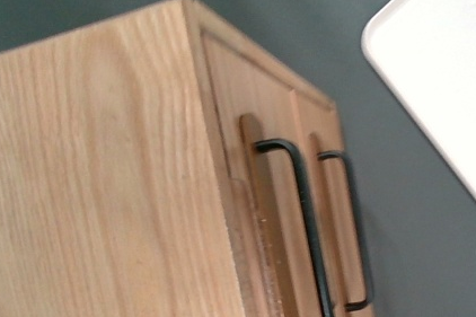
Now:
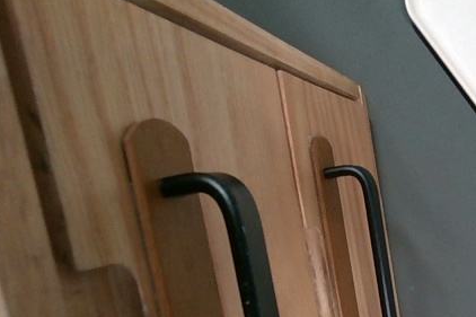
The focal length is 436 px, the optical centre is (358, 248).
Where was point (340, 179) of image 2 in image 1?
[326, 161]
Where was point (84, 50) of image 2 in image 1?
[226, 79]
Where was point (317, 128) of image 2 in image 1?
[313, 127]
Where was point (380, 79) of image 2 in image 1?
[347, 96]
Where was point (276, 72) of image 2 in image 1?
[291, 91]
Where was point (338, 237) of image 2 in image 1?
[327, 198]
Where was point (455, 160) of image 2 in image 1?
[401, 153]
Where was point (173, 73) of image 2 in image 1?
[252, 91]
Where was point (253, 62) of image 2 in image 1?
[280, 85]
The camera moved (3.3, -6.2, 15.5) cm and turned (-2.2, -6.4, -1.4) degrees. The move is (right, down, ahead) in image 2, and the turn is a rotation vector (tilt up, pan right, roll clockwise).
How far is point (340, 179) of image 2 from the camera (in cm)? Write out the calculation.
Match in image 1: (326, 161)
Lens distortion: small
Without the rotation = (326, 161) rotated by (2.2, 6.4, 1.4) degrees = (377, 143)
Parallax in x = 377 - 340 = 37 px
Pixels from centre = 377 - 358 = 19 px
Depth = (focal length · move right - pixels from centre · move ahead) / parallax = (436 · 3.3 - 19 · 15.5) / 37 = (1438.8 - 294.5) / 37 = 1144.3 / 37 = 30.9 cm
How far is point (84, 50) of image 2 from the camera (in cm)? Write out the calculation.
Match in image 1: (226, 79)
Lens distortion: small
Without the rotation = (226, 79) rotated by (2.2, 6.4, 1.4) degrees = (280, 62)
Parallax in x = 280 - 84 = 196 px
Pixels from centre = 280 - 358 = -78 px
Depth = (focal length · move right - pixels from centre · move ahead) / parallax = (436 · 3.3 - (-78) · 15.5) / 196 = (1438.8 - (-1209)) / 196 = 2647.8 / 196 = 13.5 cm
